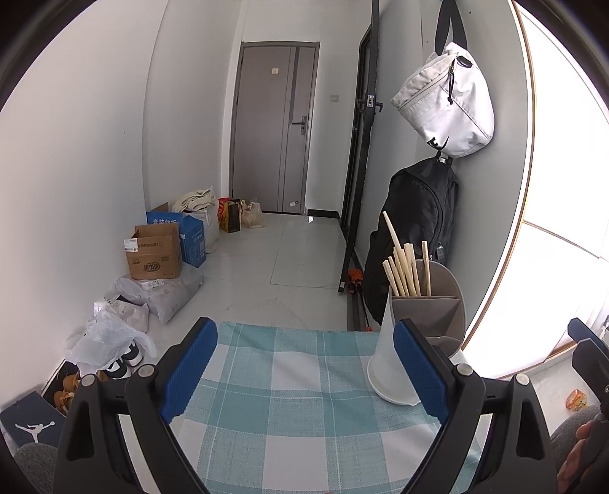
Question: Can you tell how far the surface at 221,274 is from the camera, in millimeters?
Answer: approx. 1326 millimeters

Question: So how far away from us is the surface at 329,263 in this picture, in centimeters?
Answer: approx. 156.6 centimeters

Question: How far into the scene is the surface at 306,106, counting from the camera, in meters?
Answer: approx. 2.060 meters

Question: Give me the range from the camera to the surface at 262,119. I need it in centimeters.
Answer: approx. 213.2 centimeters

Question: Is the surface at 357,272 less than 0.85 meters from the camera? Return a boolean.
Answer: false

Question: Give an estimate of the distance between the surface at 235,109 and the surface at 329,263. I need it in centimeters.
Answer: approx. 193.8 centimeters

